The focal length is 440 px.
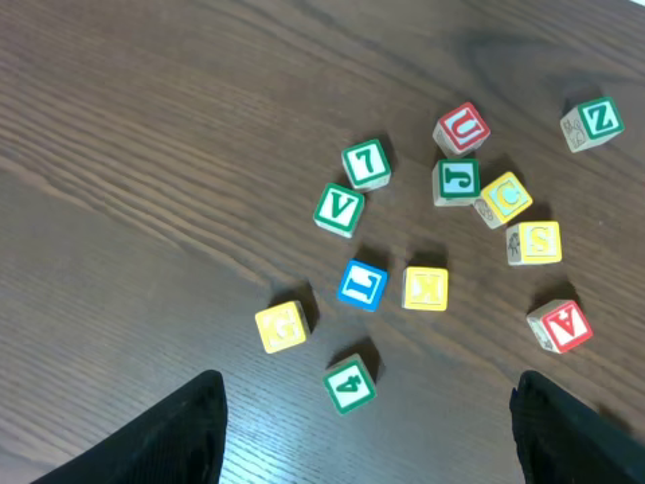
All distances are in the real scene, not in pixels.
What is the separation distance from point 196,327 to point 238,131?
0.162 metres

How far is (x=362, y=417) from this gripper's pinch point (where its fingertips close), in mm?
258

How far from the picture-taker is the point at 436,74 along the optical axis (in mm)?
359

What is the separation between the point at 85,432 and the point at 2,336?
0.100 meters

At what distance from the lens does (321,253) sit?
350mm

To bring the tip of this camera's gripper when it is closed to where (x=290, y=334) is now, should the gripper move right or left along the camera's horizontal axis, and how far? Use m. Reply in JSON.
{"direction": "left", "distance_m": 0.030}

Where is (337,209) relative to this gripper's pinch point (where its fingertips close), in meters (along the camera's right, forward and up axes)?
(0.003, 0.227, 0.058)

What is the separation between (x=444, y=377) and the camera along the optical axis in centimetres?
33.0

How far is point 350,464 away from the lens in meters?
0.329

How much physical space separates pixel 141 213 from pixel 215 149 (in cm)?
7.8

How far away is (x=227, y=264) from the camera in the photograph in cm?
35.5

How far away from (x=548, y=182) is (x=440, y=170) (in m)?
0.099

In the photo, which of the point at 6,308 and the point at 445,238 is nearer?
the point at 445,238

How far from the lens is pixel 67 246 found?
36.9 cm

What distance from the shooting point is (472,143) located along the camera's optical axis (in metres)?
0.320

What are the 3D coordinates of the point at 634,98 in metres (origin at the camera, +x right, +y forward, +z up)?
(0.263, 0.341, 0.121)

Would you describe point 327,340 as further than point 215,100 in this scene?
No

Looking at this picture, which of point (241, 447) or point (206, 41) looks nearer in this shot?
point (241, 447)

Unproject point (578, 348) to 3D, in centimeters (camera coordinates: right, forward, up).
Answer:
(20.0, 32.2, -8.4)

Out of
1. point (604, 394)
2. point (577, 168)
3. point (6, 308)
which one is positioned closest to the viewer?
point (604, 394)

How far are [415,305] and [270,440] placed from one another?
5.97 inches

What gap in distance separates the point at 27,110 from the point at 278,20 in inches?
8.78

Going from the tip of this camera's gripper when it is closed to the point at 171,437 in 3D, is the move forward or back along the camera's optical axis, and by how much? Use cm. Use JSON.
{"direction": "back", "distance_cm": 2.2}

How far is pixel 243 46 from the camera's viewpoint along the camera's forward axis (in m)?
0.378

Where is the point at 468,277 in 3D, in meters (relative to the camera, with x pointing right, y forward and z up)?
(0.116, 0.337, -0.028)

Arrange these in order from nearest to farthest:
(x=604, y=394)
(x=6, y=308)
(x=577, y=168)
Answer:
1. (x=604, y=394)
2. (x=577, y=168)
3. (x=6, y=308)

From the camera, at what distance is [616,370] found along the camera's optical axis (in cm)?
31.8
